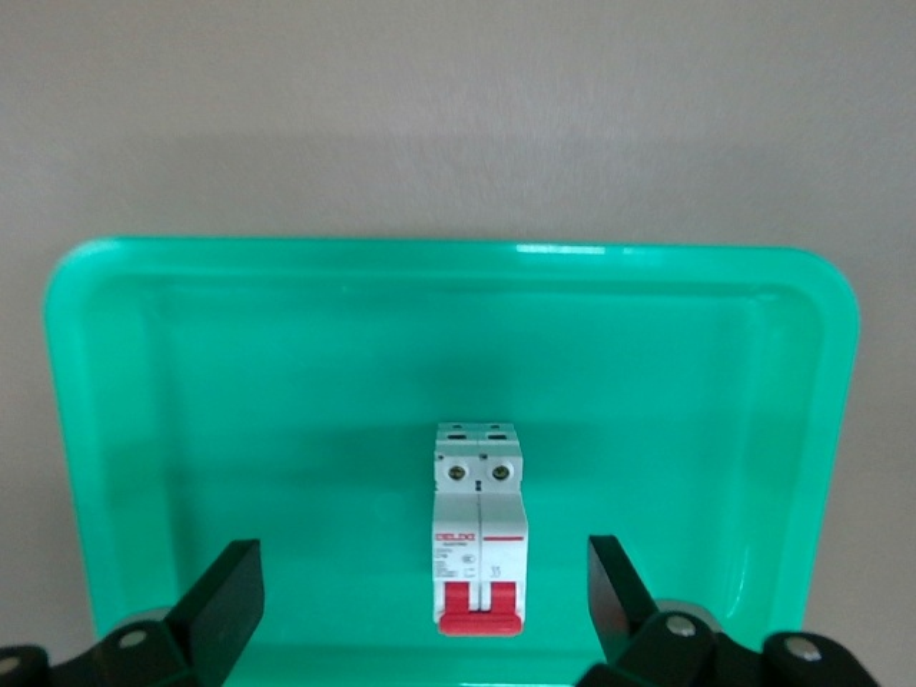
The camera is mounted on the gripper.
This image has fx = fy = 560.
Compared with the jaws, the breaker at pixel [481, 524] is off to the right.
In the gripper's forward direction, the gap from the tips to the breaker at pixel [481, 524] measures 4 centimetres.
